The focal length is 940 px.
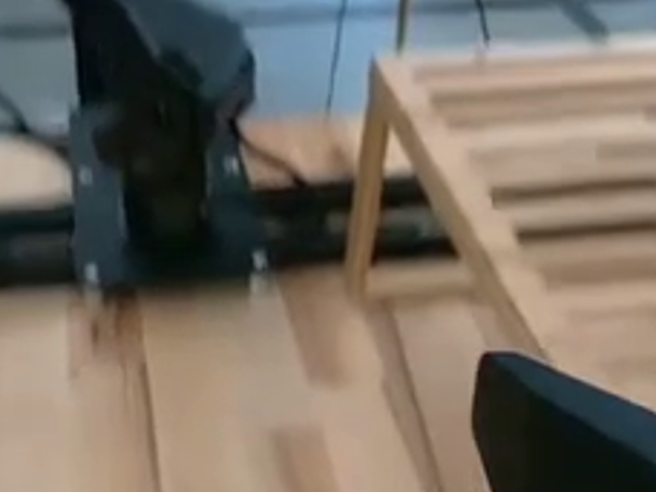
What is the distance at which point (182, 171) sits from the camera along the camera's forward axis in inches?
22.12

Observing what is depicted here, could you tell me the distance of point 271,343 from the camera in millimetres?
573

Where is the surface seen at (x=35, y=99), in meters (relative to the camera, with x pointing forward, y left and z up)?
(2.261, 0.737, 0.372)

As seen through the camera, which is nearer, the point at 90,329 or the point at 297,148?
the point at 90,329

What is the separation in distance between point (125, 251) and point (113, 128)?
3.42 inches

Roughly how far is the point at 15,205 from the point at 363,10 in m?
2.289

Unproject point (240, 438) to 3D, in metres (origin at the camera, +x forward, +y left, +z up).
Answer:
(0.516, 0.050, -0.106)

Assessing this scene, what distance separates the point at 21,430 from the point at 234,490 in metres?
0.123

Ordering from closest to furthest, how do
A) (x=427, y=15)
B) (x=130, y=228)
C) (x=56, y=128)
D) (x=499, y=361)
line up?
(x=499, y=361), (x=130, y=228), (x=56, y=128), (x=427, y=15)

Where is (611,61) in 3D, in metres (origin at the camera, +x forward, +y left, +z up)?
(0.528, -0.145, 0.098)

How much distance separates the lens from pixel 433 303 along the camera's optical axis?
61.6 centimetres

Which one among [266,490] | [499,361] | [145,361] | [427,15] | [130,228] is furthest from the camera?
[427,15]

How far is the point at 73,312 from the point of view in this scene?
57.5 centimetres

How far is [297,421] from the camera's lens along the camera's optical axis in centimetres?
53.0

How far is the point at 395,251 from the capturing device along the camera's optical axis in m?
0.640

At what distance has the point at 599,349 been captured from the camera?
359 mm

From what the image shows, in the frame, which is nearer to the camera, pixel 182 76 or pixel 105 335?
pixel 182 76

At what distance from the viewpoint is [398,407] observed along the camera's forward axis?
547 millimetres

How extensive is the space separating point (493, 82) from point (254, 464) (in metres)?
0.236

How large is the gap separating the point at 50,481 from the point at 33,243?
7.35 inches

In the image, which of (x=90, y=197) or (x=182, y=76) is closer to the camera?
(x=182, y=76)

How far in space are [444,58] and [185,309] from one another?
0.715ft

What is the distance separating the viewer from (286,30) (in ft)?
8.729
